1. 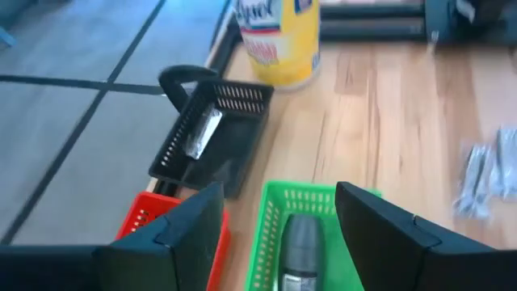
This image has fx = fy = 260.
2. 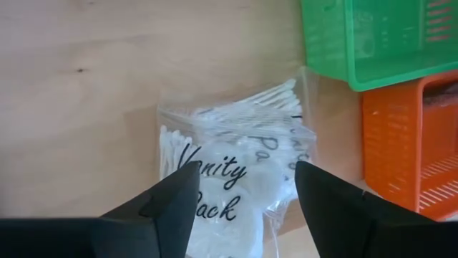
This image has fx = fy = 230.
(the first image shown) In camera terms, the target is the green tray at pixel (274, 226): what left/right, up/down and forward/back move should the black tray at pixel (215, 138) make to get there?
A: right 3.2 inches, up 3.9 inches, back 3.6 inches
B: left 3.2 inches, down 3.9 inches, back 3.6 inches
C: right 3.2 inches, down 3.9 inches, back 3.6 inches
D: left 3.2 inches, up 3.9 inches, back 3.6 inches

C

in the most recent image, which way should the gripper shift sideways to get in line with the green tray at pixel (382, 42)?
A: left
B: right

B

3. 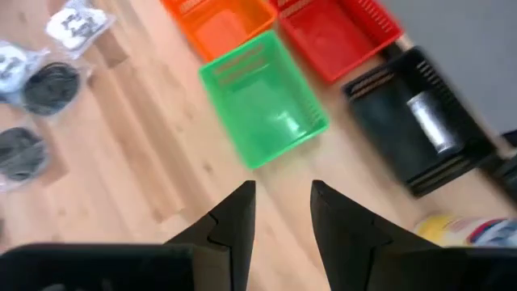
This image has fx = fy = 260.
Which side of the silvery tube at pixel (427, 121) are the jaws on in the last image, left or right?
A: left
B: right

A

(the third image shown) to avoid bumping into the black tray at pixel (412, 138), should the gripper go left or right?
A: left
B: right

A

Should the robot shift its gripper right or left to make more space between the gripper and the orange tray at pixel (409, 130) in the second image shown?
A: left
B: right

A

